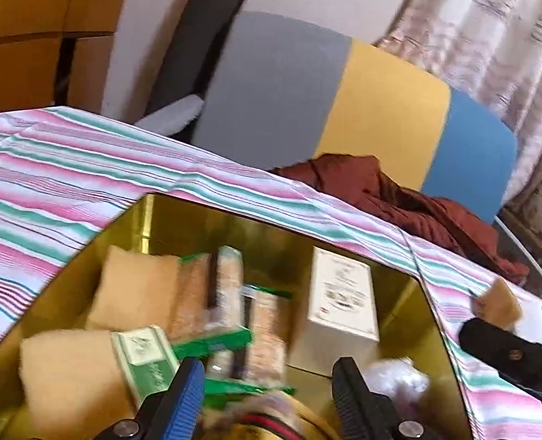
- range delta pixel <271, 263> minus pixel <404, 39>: -754 mm
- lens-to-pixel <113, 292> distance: 197 mm
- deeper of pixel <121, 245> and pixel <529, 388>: Pixel <121, 245>
